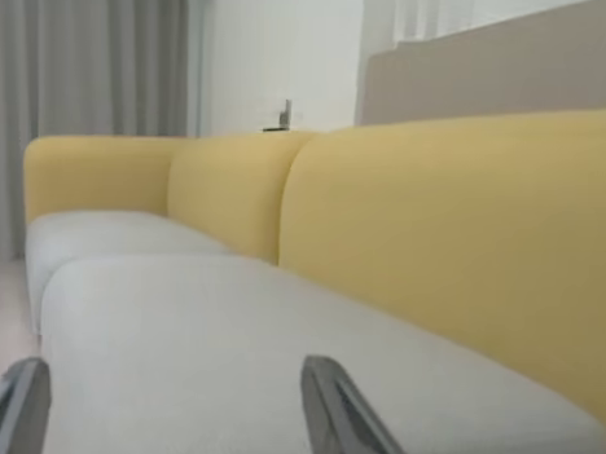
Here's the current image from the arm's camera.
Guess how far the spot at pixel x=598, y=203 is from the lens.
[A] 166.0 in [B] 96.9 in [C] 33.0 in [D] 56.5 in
C

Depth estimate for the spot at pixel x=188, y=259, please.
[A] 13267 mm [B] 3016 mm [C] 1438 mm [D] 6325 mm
C

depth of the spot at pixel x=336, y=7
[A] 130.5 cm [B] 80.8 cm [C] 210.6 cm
C

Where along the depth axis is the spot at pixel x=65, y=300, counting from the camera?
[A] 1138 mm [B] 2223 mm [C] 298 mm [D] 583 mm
A

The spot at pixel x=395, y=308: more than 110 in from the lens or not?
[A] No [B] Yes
A

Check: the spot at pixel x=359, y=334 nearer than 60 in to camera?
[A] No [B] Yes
B

